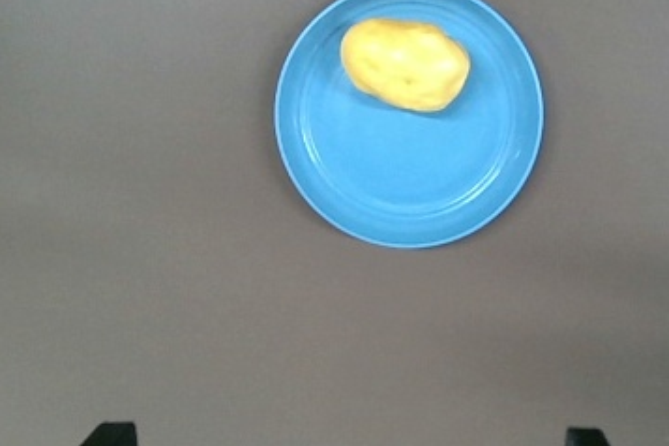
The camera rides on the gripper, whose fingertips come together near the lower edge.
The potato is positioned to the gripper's right.
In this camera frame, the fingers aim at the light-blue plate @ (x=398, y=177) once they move up.
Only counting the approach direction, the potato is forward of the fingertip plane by 346 mm.
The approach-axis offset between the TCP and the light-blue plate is 396 mm.
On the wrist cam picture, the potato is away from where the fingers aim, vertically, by 100 mm up.
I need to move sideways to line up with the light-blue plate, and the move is 9 mm right.
